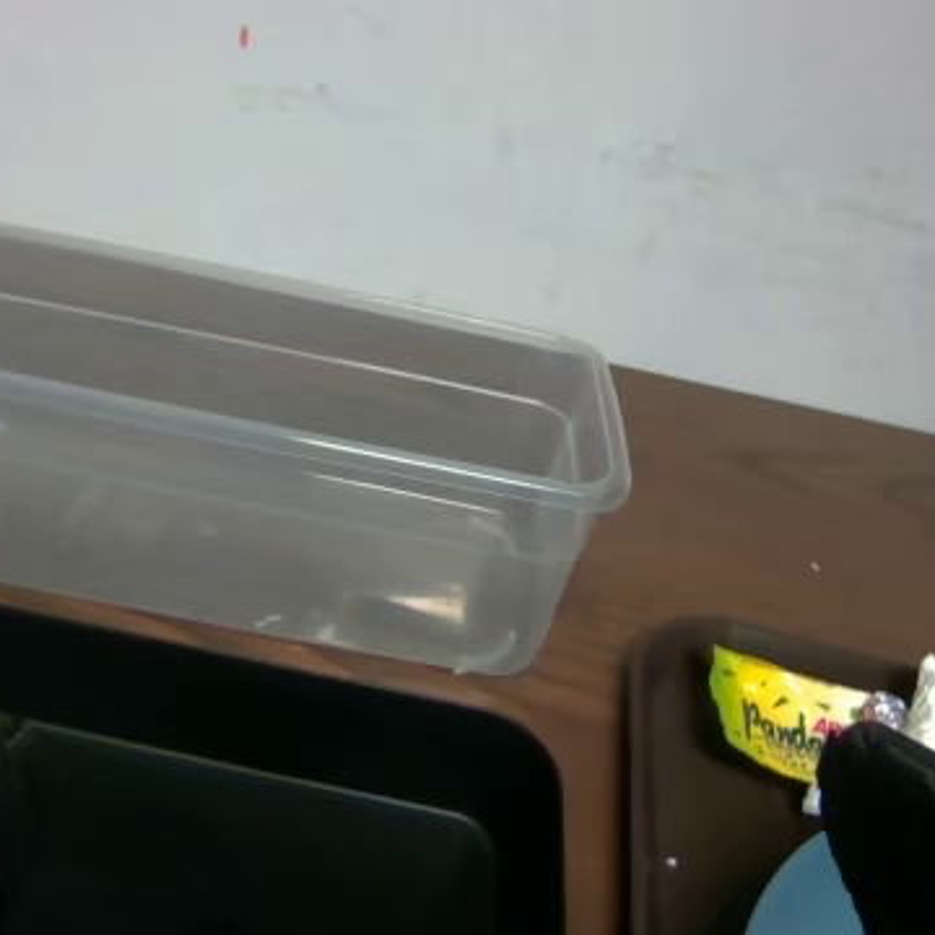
Must the end effector translate rightward to align with the black tray seen at (279, 801)?
Nope

Relative to the claw's center line in the wrist camera, how far up or down is the black tray seen at (279, 801) in inches? Use signs: + is up.
-5.5

